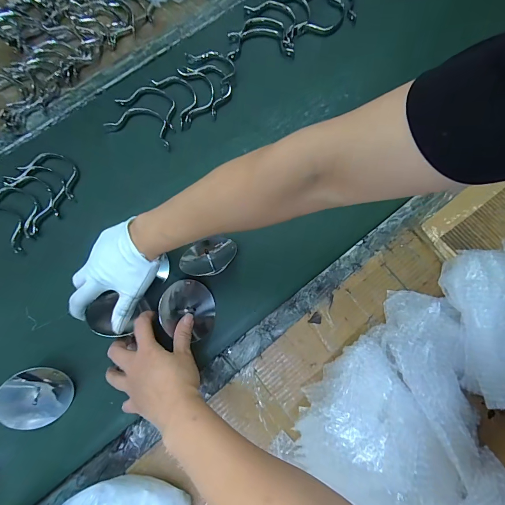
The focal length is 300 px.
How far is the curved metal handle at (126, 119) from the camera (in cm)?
51.9
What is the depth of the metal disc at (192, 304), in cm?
42.3
